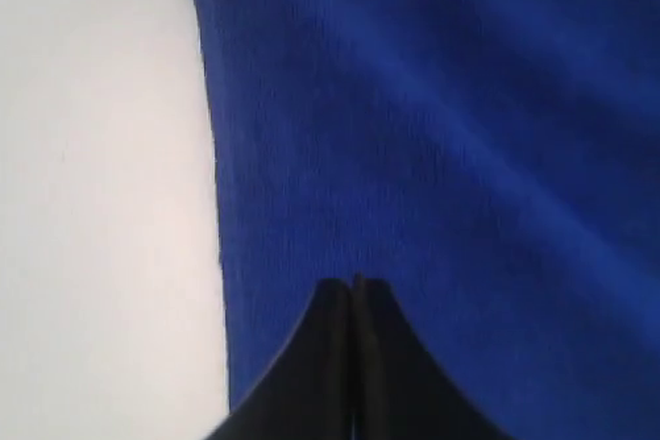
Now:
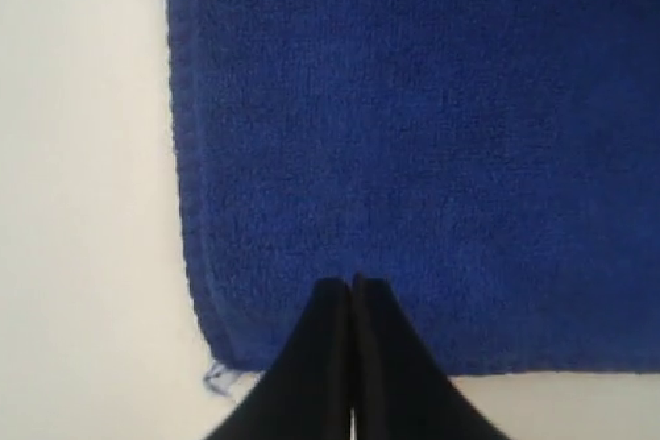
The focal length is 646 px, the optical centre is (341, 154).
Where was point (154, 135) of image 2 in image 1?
[214, 413]
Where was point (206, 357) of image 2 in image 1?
out of view
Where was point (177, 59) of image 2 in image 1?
[229, 360]
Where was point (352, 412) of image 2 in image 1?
on the gripper
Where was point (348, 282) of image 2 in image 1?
on the gripper
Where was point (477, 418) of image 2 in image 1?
on the gripper
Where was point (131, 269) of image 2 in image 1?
out of view
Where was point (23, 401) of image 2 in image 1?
out of view
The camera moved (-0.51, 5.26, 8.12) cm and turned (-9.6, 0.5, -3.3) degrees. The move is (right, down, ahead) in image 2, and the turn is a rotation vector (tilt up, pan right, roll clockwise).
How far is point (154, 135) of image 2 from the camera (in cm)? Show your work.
In image 1: (214, 413)
Lens distortion: small
With the camera's turn undone = (214, 413) rotated by (9.6, -0.5, 3.3) degrees = (204, 287)
Shift in y = 287 - 135 = 152 px
Pixels from centre = 287 - 154 = 133 px
Depth = (focal length · move down - pixels from centre · move ahead) / shift = (646 · 5.26 - 133 · 8.12) / 152 = (3397.96 - 1079.96) / 152 = 2318 / 152 = 15.2 cm
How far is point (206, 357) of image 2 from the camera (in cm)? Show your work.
In image 1: out of view, so can't triangulate
Depth ≈ 16.3 cm
